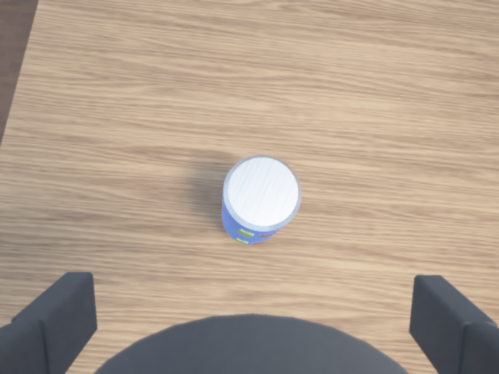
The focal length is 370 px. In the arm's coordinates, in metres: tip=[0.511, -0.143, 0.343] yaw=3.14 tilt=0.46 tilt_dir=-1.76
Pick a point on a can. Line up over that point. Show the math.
Can: pixel (259, 199)
Spot straight below the gripper: (228, 288)
Offset right in the picture ≈ 0.021 m
Offset up in the picture ≈ 0.073 m
Picture right, in the arm's axes = (cos(yaw), sin(yaw)) = (cos(3.14), sin(3.14)) = (-1.000, 0.002)
Picture up, in the arm's axes = (-sin(yaw), cos(yaw)) = (-0.002, -1.000)
Move = offset right × picture right + offset up × picture up = 0.021 × (-1.000, 0.002) + 0.073 × (-0.002, -1.000) = (-0.021, -0.073) m
Target = tip + move = (0.511, -0.143) + (-0.021, -0.073) = (0.490, -0.216) m
Distance to move = √((-0.021)² + (-0.073)²) = 0.076 m
Lined up already (within 0.02 m)? 0.076 ≥ 0.02, so no
